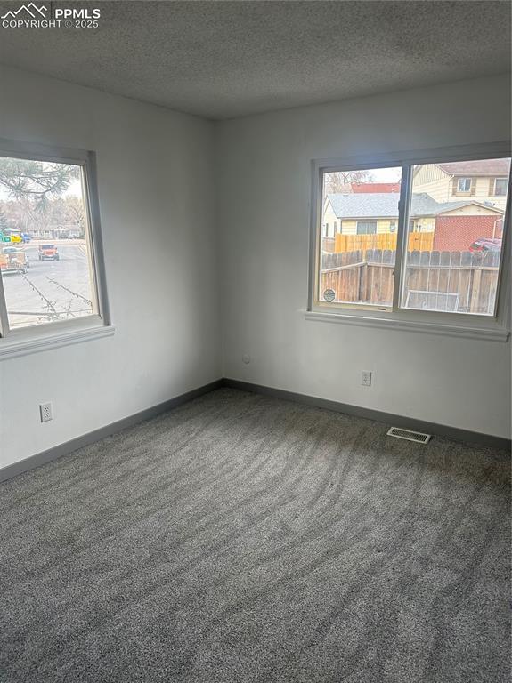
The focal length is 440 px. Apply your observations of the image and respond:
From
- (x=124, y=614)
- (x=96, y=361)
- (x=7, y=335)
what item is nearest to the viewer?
(x=124, y=614)

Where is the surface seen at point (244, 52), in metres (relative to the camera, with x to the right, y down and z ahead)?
(-0.06, -1.51, 2.30)

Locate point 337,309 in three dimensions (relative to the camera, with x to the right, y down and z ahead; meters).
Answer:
(0.68, -0.27, 3.72)

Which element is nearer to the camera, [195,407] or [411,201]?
[411,201]

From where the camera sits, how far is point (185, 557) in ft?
7.20

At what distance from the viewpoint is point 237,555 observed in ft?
7.25

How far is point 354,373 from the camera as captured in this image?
3.72 metres

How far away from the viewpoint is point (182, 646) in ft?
5.67

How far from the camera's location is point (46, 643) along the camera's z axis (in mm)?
1749

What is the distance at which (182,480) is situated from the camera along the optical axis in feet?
9.37

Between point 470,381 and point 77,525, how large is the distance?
108 inches

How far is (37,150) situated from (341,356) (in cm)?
266

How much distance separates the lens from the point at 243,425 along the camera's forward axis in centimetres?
364

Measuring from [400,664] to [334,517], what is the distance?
0.87m

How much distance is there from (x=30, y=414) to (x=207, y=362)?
5.81ft

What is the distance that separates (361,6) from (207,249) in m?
2.52

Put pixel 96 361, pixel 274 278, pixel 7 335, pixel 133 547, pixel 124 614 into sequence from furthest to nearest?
pixel 274 278
pixel 96 361
pixel 7 335
pixel 133 547
pixel 124 614

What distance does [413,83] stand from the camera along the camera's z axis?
2.89m

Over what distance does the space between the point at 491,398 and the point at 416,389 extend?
1.71ft

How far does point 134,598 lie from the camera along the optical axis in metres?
1.96

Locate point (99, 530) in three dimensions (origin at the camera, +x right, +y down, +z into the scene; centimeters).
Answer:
(-84, 102, 239)

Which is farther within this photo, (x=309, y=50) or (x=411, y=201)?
(x=411, y=201)
